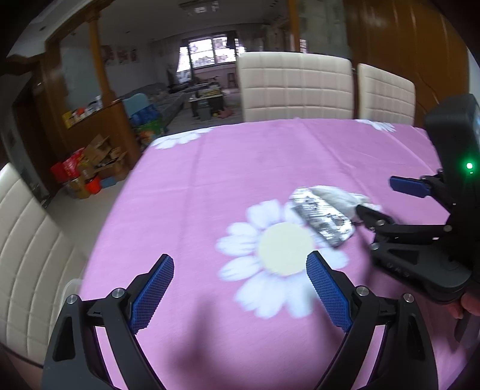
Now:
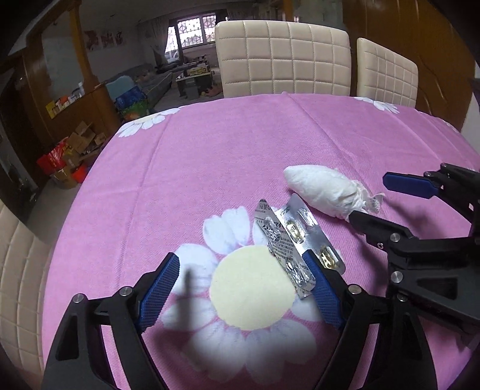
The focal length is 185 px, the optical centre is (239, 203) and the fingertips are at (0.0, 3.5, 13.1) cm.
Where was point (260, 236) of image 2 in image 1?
[291, 216]
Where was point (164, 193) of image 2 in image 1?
[215, 190]
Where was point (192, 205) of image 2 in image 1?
[240, 198]
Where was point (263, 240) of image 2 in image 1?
[294, 218]
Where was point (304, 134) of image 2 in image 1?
[315, 152]
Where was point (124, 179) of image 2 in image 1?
[173, 181]
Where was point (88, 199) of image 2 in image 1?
[138, 195]
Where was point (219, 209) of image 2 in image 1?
[260, 200]
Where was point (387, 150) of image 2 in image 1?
[380, 161]
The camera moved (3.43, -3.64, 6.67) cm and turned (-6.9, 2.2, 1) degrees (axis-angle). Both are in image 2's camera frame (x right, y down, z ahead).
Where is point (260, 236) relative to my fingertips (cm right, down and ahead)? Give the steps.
Same point in image 1: (291, 216)
Lens distortion: small
Without the rotation = (291, 216) rotated by (6.9, -2.2, -1) degrees = (283, 193)
Shift in y = 193 − 236 = -43 px
Pixels from centre = 193 − 203 = -10 px
Depth = (focal length × move down − pixels from centre × move ahead) / shift = (185 × (-3.64) − (-10) × 6.67) / (-43) = (-673.4 − (-66.7)) / (-43) = -606.7 / (-43) = 14.1 cm
Right of the camera = (x − centre x) × depth / focal length = (260 − 239) × 14.1 / 185 = 1.6 cm
Down from the camera = (y − centre y) × depth / focal length = (236 − 203) × 14.1 / 185 = 2.5 cm
Offset = (right, down, depth) − fingertips = (1.6, 2.5, 14.1) − (0.0, 3.5, 13.1) = (1.6, -1.0, 1.0) cm
Would closing now pinch that exact spot? maybe
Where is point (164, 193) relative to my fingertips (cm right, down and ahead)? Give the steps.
Same point in image 1: (215, 190)
Lens distortion: too large to triangulate
Estimated depth ≈ 18.2 cm
Right of the camera ≈ -7.8 cm
Down from the camera ≈ -1.1 cm
Offset = (right, down, depth) − fingertips = (-7.8, -1.1, 18.2) − (0.0, 3.5, 13.1) = (-7.8, -4.6, 5.1) cm
Would closing now pinch that exact spot? no
